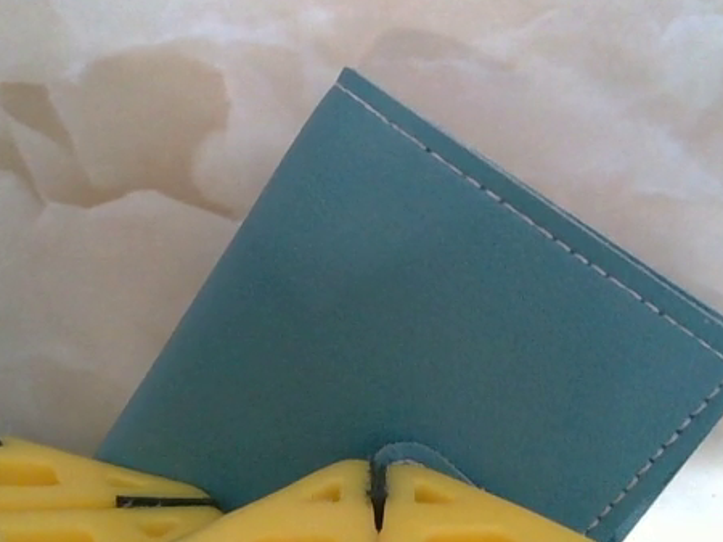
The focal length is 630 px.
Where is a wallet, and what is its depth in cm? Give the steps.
Location: (400, 296)
Edges: (220, 259), (629, 529)
Apparent size = sqrt((629 - 220)^2 + (529 - 259)^2) = 490 px
Actual size ≈ 6.7 cm
Distance from the camera = focal length * actual size / apparent size = 630 * 6.7 / 490 = 8.6 cm
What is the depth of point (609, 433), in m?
0.08
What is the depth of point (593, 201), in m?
0.10
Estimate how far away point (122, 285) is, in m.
0.10
